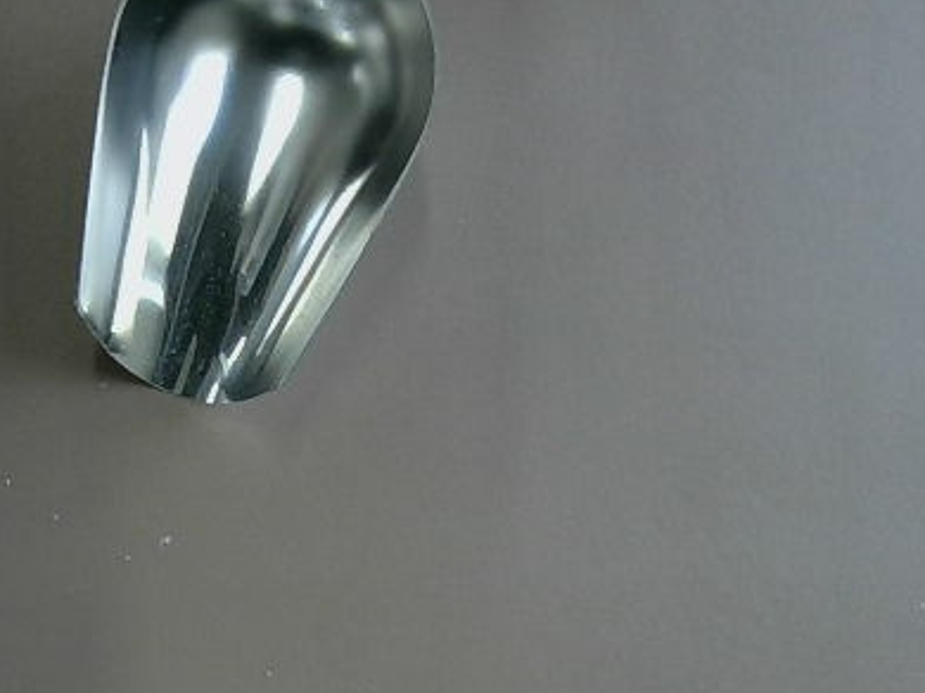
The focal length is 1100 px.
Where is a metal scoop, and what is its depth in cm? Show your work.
Pixel: (247, 145)
Endpoints: (96, 115), (410, 160)
Size in pixels = √((410 - 96)² + (160 - 115)²) = 317 px
True size ≈ 9.4 cm
Distance = focal length × true size / size in pixels = 1100 × 9.4 / 317 = 32.6 cm
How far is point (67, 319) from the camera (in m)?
0.351
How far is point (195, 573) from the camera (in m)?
0.348
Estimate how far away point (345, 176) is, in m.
0.333
